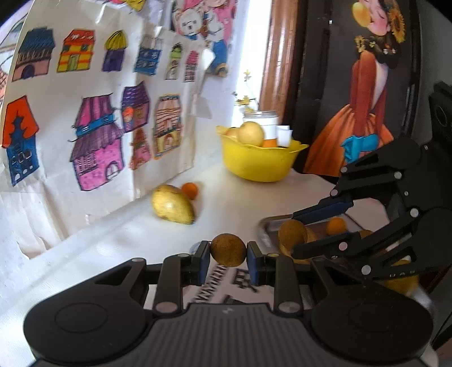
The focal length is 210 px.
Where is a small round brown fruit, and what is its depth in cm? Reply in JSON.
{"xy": [228, 250], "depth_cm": 15.3}
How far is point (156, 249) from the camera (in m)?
0.256
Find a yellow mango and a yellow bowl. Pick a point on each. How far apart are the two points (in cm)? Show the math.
Yellow mango: at (173, 203), depth ~ 29.3 cm
Yellow bowl: at (259, 163), depth ~ 43.0 cm
Difference in the image plane ~ 16.4 cm
Depth difference = 43.0 - 29.3 = 13.7 cm
Total distance = sqrt(difference in the image plane**2 + depth difference**2) = sqrt(16.4**2 + 13.7**2) = 21.4 cm
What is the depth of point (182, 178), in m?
0.426
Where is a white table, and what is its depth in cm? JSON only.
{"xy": [226, 198], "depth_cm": 40.0}
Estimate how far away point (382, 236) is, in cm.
11.6
